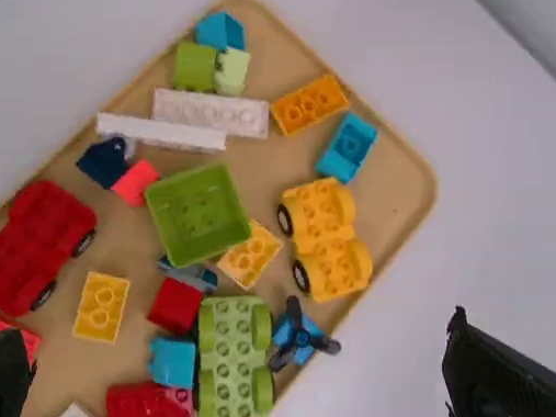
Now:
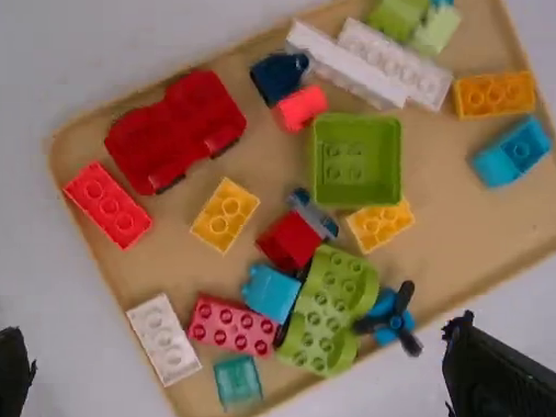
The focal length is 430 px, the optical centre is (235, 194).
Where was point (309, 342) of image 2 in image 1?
[227, 395]
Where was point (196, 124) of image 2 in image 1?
[43, 234]
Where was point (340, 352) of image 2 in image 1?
[257, 393]
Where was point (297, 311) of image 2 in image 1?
[205, 369]
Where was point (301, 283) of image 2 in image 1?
[195, 343]
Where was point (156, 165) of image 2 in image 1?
[20, 285]
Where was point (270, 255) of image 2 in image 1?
[163, 325]
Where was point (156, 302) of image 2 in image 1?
[69, 413]
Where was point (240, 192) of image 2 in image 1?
[109, 279]
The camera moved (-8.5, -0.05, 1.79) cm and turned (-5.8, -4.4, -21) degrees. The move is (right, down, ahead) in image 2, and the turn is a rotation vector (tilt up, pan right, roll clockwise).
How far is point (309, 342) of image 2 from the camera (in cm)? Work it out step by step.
Match in image 1: (227, 395)
Lens distortion: small
With the camera's turn undone = (227, 395) rotated by (5.8, 4.4, 21) degrees = (198, 335)
Disparity in x = 198 - 309 = -111 px
Pixels from centre = 198 - 235 = -37 px
Depth = (focal length * move right - pixels from centre * move ahead) / disparity = (430 * (-8.5) - (-37) * 1.79) / (-111) = (-3655 - (-66.23)) / (-111) = -3588.77 / (-111) = 32.3 cm
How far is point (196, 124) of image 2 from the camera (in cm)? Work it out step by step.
Match in image 1: (43, 234)
Lens distortion: small
With the camera's turn undone = (43, 234) rotated by (5.8, 4.4, 21) degrees = (86, 127)
Disparity in x = 86 - 196 = -110 px
Pixels from centre = 86 - 235 = -149 px
Depth = (focal length * move right - pixels from centre * move ahead) / disparity = (430 * (-8.5) - (-149) * 1.79) / (-110) = (-3655 - (-266.71)) / (-110) = -3388.29 / (-110) = 30.8 cm
